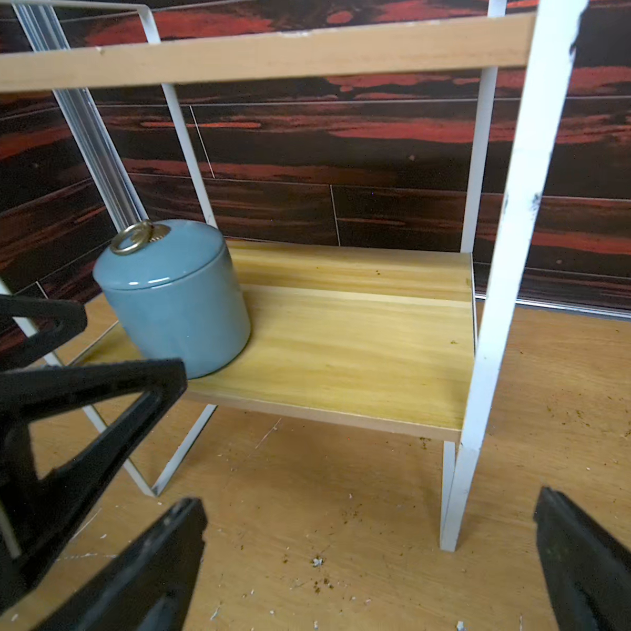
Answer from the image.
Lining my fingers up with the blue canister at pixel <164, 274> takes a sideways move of 11 cm to the left.
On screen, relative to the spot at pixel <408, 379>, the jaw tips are lower.
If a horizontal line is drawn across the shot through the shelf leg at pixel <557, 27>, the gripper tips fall below it.
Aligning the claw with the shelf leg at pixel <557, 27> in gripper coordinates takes 5 cm to the right and 11 cm up.
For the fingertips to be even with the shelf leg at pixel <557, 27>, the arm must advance 5 cm.
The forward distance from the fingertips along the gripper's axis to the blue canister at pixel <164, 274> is 12 cm.
